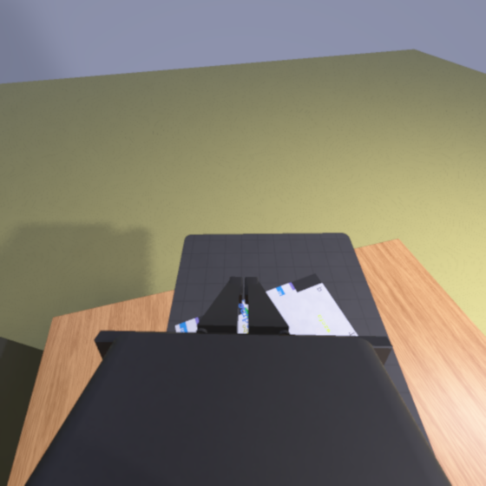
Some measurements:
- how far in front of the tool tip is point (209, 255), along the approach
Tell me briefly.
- Estimated 31.2 centimetres.
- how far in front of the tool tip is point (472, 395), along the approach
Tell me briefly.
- Estimated 8.2 centimetres.
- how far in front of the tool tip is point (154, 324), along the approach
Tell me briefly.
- Estimated 17.4 centimetres.
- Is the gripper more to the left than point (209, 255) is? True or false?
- false
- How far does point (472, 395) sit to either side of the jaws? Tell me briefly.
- 34.7 centimetres right to line up with point (472, 395).
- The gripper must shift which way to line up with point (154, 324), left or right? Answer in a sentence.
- It's left for point (154, 324).
